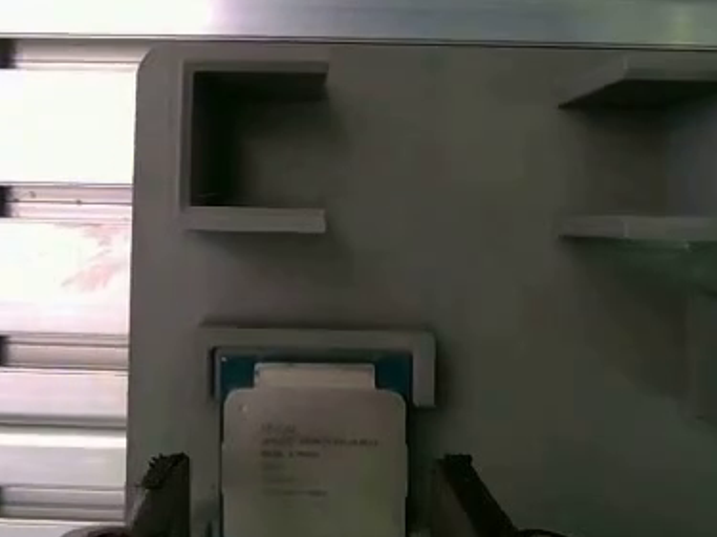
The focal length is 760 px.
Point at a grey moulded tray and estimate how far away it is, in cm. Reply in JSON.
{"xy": [677, 138], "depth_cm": 18.2}
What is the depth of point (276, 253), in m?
0.194
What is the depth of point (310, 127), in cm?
19.6
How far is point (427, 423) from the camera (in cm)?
19.1
